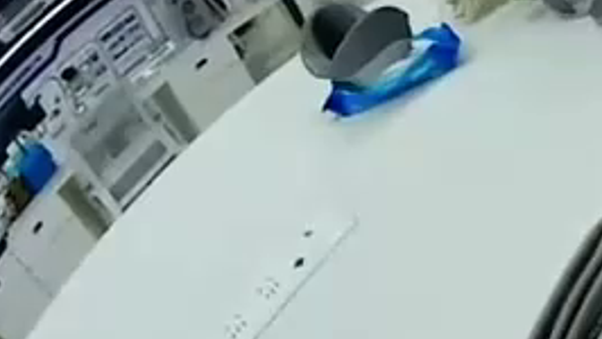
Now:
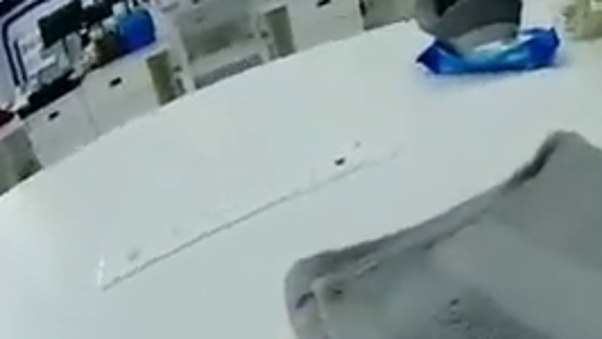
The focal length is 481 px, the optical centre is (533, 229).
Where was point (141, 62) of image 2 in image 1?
[53, 195]
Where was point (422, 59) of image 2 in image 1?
[328, 106]
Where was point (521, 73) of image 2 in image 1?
[432, 84]
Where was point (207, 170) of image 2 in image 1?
[172, 311]
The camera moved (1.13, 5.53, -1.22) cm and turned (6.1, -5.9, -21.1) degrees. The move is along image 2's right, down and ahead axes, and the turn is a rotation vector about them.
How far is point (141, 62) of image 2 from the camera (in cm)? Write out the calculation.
In image 1: (53, 195)
Lens distortion: too large to triangulate
Depth by eye ≈ 168.0 cm
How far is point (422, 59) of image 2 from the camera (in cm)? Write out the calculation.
In image 1: (328, 106)
Lens distortion: too large to triangulate
Depth by eye ≈ 56.6 cm
